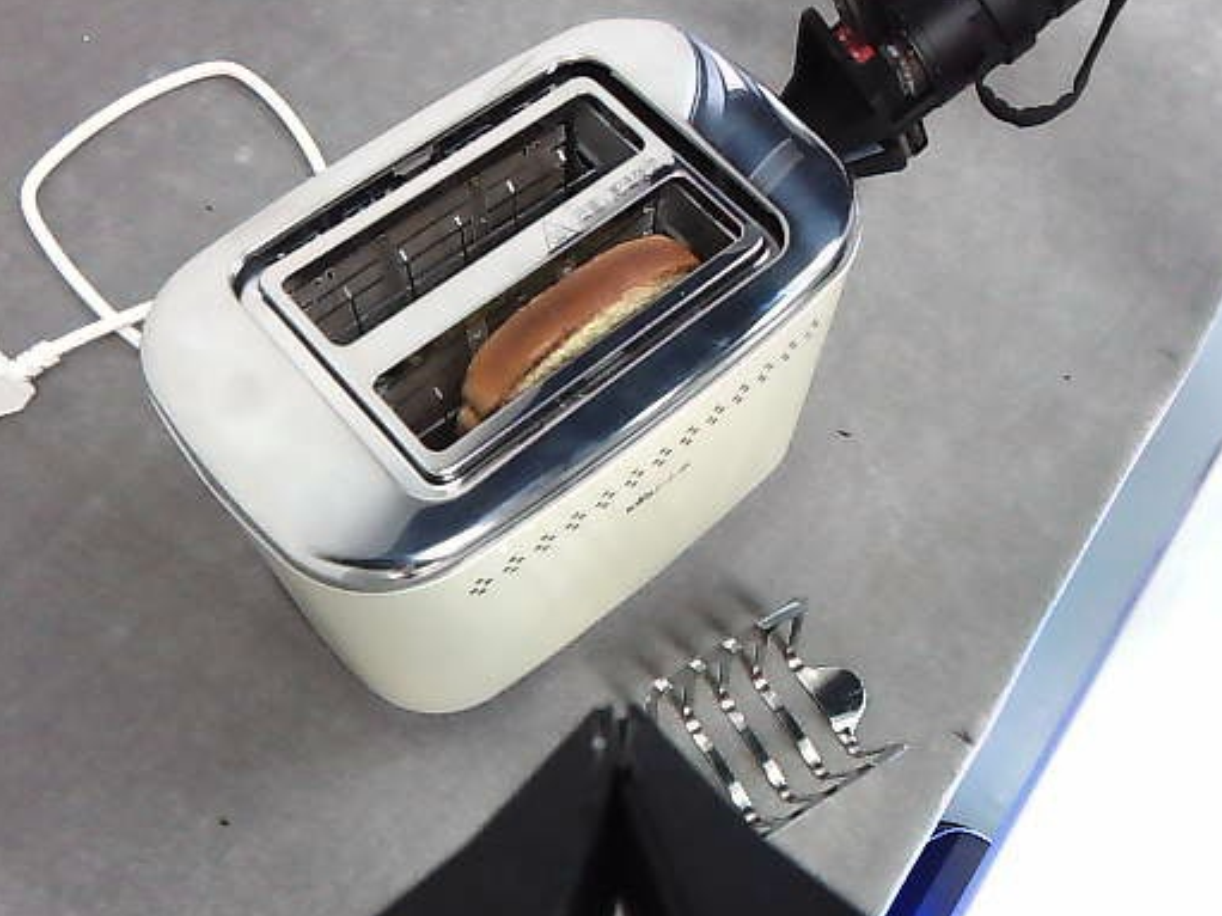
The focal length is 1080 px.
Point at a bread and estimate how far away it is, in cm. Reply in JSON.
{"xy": [567, 316], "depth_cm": 35.4}
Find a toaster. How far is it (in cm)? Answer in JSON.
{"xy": [445, 556], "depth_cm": 33.4}
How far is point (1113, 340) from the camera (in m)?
0.59
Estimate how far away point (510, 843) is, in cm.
9.5
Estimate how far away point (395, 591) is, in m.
0.34
